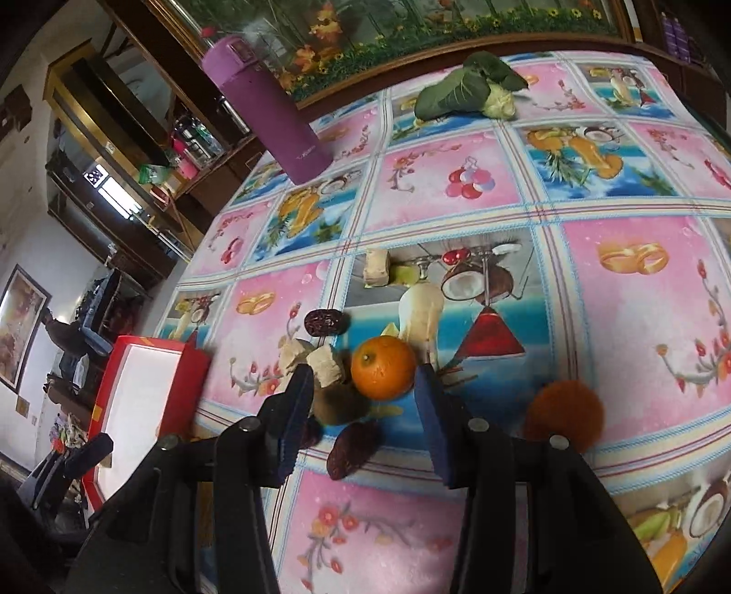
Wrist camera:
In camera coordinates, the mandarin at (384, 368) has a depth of 12 cm.
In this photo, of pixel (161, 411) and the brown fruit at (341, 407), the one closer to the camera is the brown fruit at (341, 407).
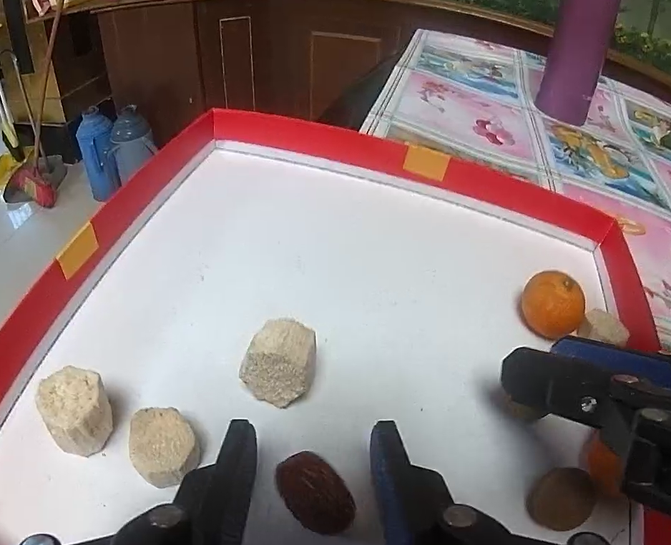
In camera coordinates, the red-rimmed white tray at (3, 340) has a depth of 13 cm.
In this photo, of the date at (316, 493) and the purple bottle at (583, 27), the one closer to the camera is the date.
